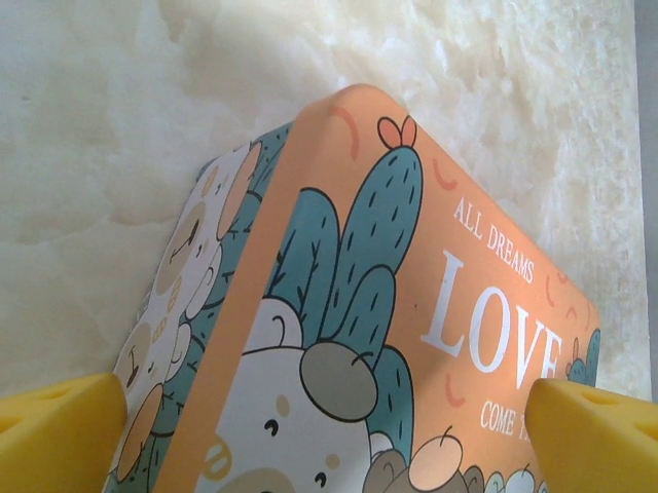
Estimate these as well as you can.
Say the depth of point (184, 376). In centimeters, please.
8.0 cm.
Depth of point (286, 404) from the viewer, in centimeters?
7.2 cm.
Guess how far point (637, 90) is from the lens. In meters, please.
0.512 m.
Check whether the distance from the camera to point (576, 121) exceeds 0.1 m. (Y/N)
Y.
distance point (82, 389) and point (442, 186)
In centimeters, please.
9.4 cm.
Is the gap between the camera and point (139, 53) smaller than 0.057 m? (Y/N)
N.
